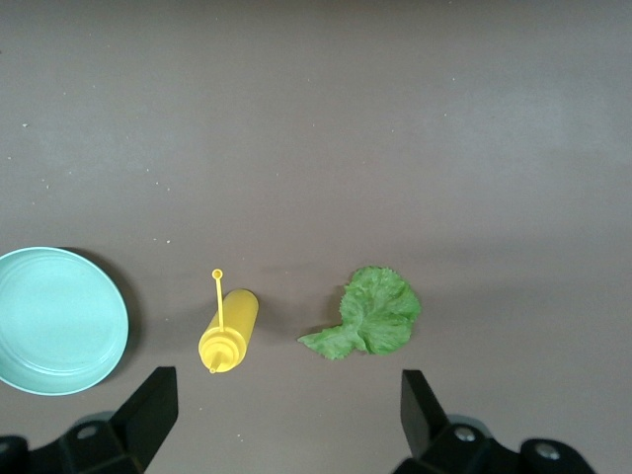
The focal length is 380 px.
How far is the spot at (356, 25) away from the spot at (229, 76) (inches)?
6.8 inches
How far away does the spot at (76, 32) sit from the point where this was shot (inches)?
18.2 inches
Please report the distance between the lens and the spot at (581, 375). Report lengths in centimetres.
56.5 centimetres
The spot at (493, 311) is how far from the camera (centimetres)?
54.3 centimetres
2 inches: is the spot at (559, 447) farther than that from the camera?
yes
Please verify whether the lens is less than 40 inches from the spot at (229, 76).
yes
